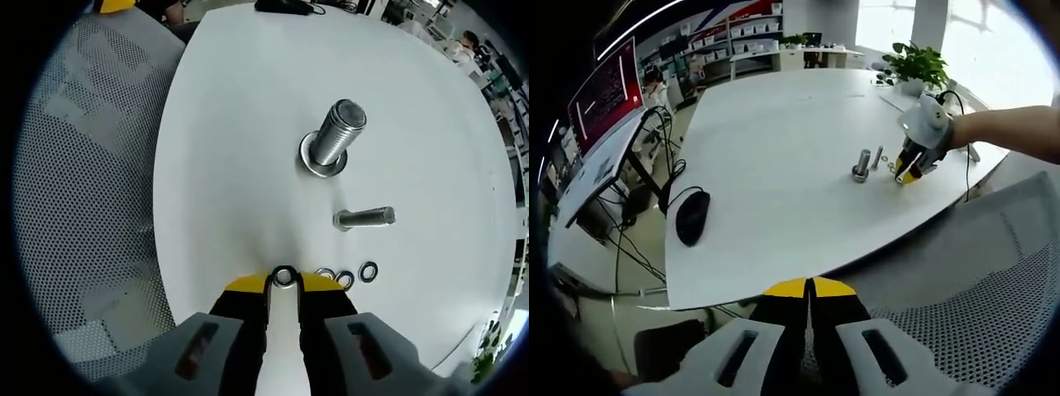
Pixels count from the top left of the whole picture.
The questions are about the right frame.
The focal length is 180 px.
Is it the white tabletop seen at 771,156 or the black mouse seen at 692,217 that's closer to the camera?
The black mouse
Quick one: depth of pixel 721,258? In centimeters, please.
25.6 cm
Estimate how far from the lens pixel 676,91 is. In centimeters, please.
264.4 cm
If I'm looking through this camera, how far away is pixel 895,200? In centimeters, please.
31.9 cm
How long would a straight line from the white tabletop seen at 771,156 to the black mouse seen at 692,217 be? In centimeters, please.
22.1 cm
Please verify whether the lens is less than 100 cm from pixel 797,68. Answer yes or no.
No
